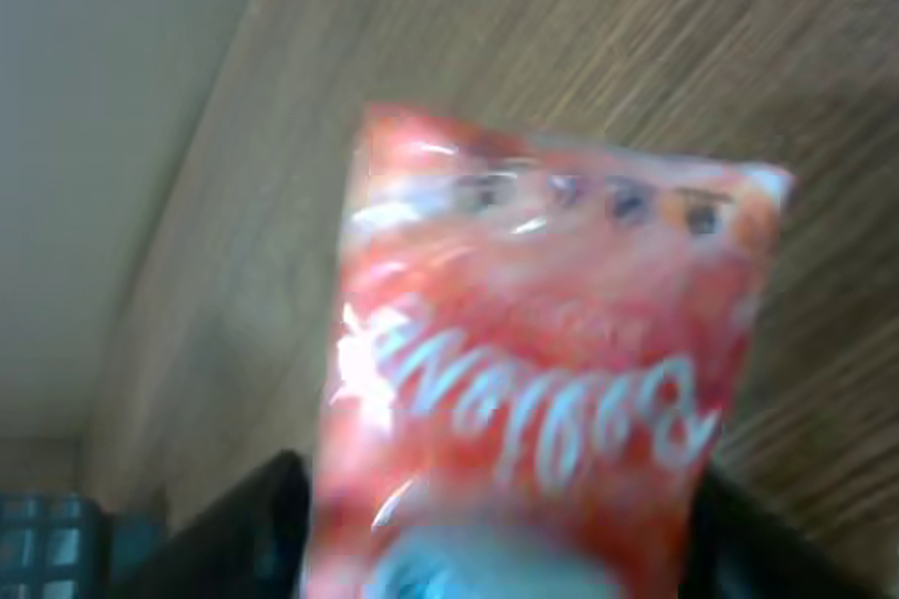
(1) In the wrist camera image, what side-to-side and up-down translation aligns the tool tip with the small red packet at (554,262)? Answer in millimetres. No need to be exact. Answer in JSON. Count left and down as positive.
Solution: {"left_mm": -9, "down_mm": -40}
